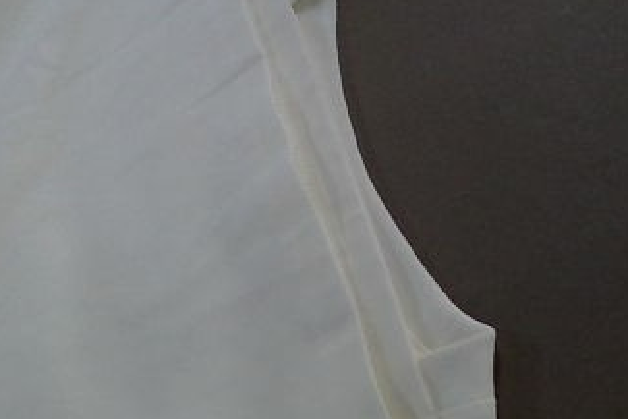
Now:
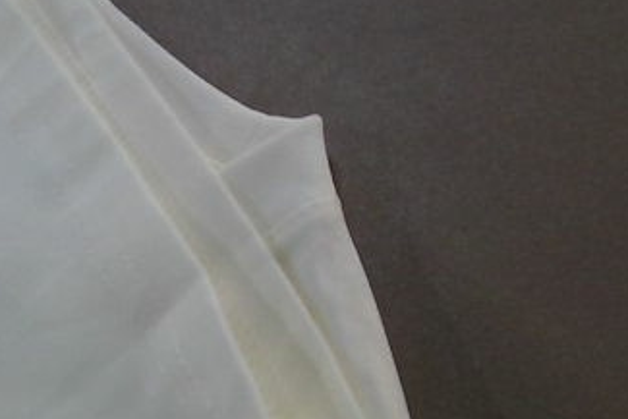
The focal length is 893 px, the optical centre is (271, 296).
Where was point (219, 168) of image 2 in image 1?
[420, 354]
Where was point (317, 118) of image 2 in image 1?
[493, 330]
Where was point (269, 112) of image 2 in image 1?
[464, 315]
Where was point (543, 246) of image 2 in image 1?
out of view
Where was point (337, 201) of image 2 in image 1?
[493, 403]
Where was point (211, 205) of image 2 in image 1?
[409, 381]
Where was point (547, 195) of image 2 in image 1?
out of view
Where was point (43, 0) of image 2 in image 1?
[326, 180]
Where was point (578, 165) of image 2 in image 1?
out of view
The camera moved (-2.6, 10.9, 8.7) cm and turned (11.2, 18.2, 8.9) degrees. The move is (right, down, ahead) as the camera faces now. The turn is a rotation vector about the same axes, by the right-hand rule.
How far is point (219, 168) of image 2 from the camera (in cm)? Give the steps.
In image 1: (420, 354)
Lens distortion: small
Corrected for the turn = (420, 354) rotated by (-11.2, -18.2, -8.9) degrees = (156, 532)
Parallax in y = 532 - 168 = 364 px
Pixels from centre = 532 - 296 = 236 px
Depth = (focal length * move down - pixels from centre * move ahead) / parallax = (893 * 10.9 - 236 * 8.7) / 364 = (9733.7 - 2053.2) / 364 = 7680.5 / 364 = 21.1 cm
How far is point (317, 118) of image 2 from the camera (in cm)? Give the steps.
In image 1: (493, 330)
Lens distortion: small
Corrected for the turn = (493, 330) rotated by (-11.2, -18.2, -8.9) degrees = (223, 493)
Parallax in y = 493 - 118 = 375 px
Pixels from centre = 493 - 296 = 197 px
Depth = (focal length * move down - pixels from centre * move ahead) / parallax = (893 * 10.9 - 197 * 8.7) / 375 = (9733.7 - 1713.9) / 375 = 8019.8 / 375 = 21.4 cm
